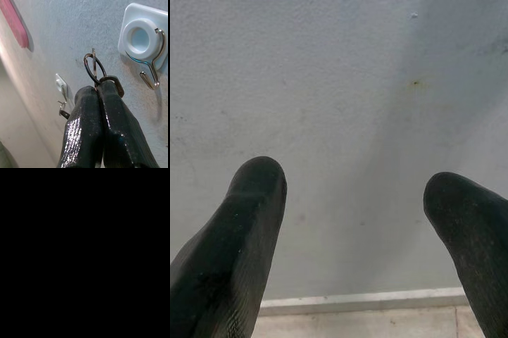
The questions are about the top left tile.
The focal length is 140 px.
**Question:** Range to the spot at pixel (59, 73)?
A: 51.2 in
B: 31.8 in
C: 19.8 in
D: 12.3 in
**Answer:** D

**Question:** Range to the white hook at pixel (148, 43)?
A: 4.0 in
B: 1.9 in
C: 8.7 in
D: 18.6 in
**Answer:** A

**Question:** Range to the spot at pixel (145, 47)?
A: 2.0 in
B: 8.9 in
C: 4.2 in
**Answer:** C

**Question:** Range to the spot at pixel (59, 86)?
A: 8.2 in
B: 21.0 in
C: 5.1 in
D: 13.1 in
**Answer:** D

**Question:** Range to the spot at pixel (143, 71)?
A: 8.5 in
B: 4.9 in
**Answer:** B

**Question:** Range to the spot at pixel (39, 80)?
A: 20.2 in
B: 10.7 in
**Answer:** A

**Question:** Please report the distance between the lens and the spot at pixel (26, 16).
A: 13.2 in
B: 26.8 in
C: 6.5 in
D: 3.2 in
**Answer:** A

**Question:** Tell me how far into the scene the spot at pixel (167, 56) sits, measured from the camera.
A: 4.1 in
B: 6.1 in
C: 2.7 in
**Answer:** A

